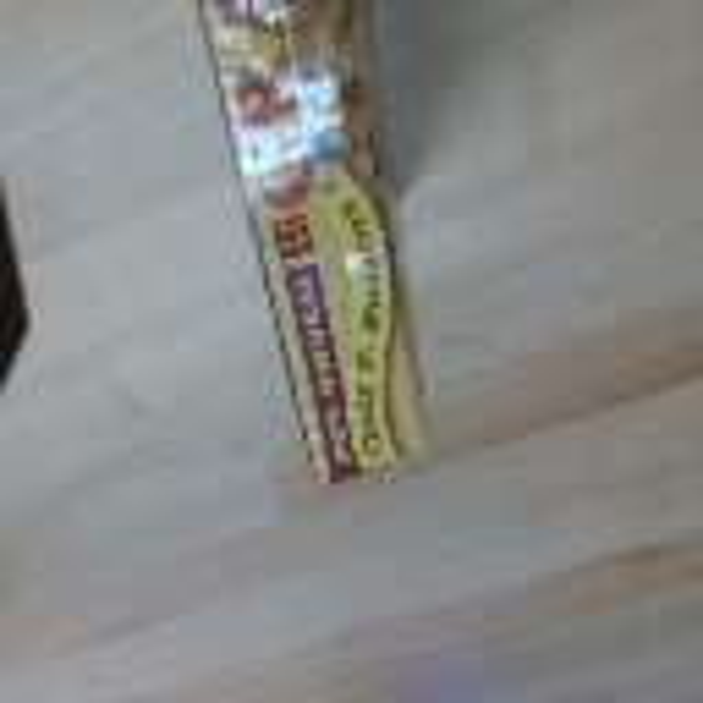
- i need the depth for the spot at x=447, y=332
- 33.3 centimeters.
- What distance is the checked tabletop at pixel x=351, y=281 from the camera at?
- The camera can't see the checked tabletop from here.
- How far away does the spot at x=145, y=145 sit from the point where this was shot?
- 29.7 centimeters.
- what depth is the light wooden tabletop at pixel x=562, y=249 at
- 31.6 centimeters.
